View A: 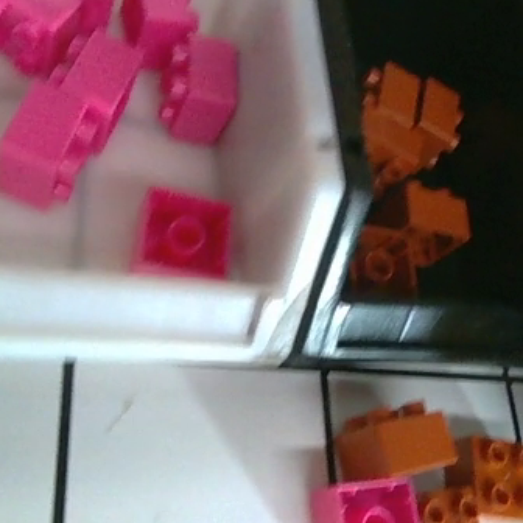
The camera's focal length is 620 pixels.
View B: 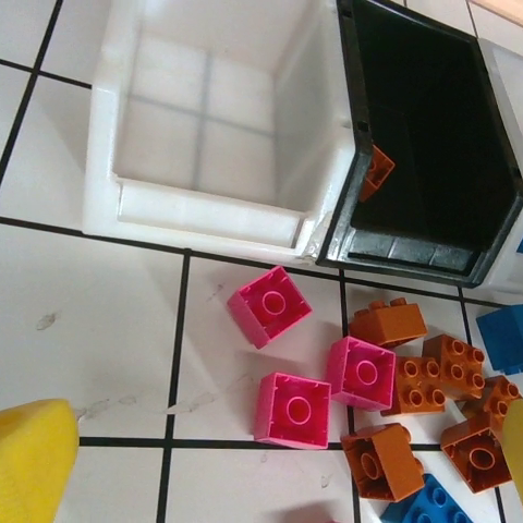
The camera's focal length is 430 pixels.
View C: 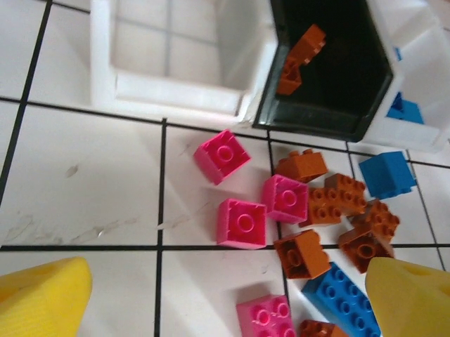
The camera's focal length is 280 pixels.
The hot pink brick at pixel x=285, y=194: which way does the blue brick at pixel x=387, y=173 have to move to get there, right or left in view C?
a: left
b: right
a: left

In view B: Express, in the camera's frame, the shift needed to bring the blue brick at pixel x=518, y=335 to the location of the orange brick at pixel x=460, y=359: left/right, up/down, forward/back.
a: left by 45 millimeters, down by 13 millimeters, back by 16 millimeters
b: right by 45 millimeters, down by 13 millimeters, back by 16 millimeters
a: left by 45 millimeters, down by 13 millimeters, back by 16 millimeters

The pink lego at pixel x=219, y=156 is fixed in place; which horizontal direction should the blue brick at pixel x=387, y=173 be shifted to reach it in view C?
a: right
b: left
b: left

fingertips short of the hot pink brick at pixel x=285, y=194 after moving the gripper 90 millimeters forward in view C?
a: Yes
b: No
a: Yes

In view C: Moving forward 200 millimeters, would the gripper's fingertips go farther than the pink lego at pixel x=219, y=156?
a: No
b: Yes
b: Yes

